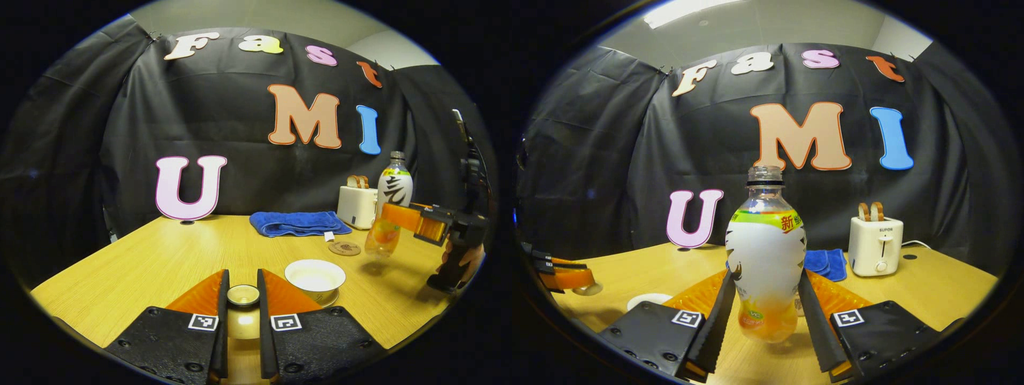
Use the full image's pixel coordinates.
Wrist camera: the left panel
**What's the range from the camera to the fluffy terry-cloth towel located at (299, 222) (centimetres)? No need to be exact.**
53 cm

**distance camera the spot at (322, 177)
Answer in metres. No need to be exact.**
0.72 m

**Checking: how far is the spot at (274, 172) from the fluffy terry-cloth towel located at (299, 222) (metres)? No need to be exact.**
0.27 m

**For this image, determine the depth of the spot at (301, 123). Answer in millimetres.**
659 mm

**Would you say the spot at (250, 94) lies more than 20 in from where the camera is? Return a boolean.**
True

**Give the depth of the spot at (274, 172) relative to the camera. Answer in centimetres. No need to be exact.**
70 cm

